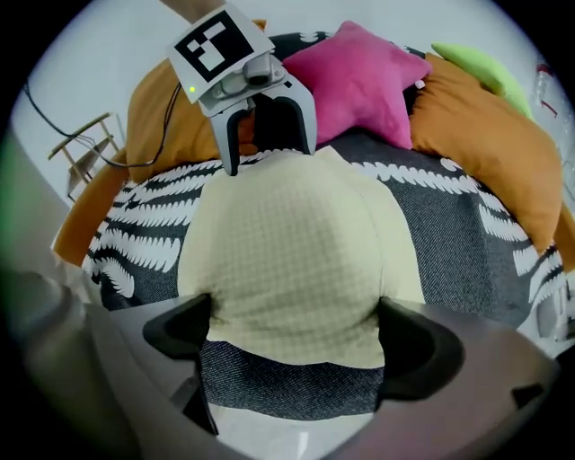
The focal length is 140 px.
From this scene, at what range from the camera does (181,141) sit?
217 millimetres

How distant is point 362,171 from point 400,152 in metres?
0.130

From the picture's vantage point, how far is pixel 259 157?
0.244 m

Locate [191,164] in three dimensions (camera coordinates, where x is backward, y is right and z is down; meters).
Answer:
(-0.276, -0.242, -0.168)

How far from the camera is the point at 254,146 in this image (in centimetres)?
25.3

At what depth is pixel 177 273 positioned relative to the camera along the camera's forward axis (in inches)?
5.44

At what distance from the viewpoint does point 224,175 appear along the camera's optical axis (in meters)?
0.149

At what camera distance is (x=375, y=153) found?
0.204 m

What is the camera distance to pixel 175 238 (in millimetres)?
166

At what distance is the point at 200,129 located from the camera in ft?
0.675

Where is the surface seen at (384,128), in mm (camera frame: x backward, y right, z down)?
(-202, 197, -213)

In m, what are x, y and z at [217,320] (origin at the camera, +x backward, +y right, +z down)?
(-0.087, -0.055, 0.068)

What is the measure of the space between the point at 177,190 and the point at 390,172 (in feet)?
1.279

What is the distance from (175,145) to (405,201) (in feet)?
1.450

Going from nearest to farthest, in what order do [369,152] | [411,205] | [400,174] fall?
1. [411,205]
2. [400,174]
3. [369,152]

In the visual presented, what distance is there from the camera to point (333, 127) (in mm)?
238

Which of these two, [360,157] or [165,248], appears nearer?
[165,248]

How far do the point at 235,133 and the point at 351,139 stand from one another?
0.771 feet

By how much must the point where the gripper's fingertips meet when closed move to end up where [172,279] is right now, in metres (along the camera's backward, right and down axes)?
(-0.028, -0.140, 0.007)

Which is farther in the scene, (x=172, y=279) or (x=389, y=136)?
(x=389, y=136)

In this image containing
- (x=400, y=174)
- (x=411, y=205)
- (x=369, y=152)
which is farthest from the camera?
(x=369, y=152)

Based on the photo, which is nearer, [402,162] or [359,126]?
[402,162]

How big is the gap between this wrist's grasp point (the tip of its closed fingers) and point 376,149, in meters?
0.296

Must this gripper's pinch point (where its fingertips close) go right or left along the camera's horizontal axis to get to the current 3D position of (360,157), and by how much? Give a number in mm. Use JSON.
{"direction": "right", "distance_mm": 130}

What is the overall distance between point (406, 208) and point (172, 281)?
301 millimetres

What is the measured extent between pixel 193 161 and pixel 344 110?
0.352 metres
